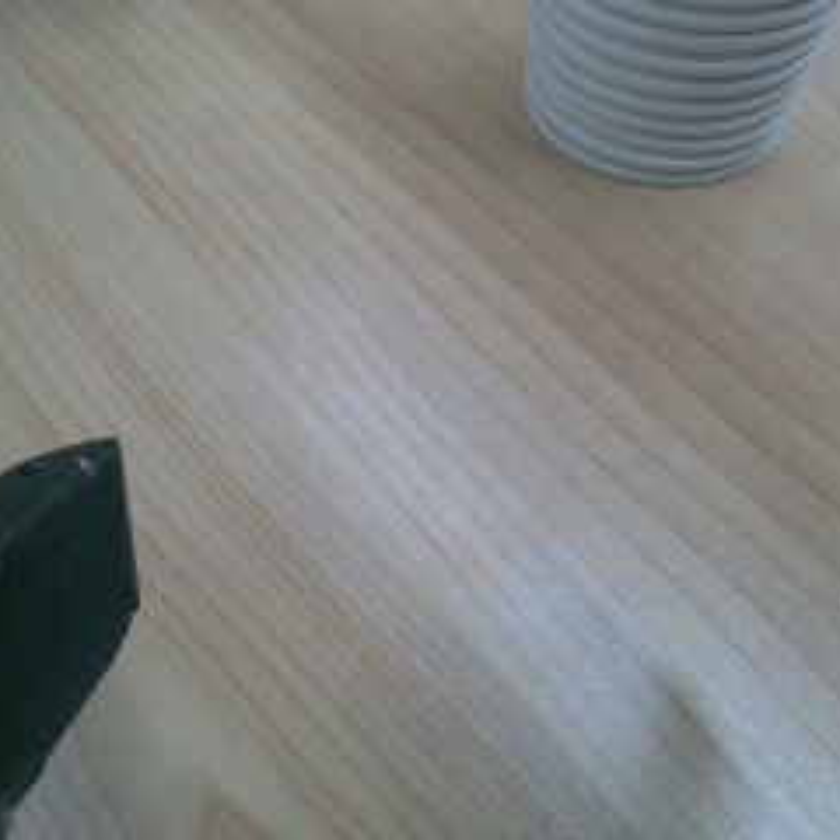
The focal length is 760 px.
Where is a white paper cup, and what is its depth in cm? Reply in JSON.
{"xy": [663, 78], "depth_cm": 16.8}
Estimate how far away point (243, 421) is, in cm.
15.8
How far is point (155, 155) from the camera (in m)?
0.202
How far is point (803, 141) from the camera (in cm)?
20.2
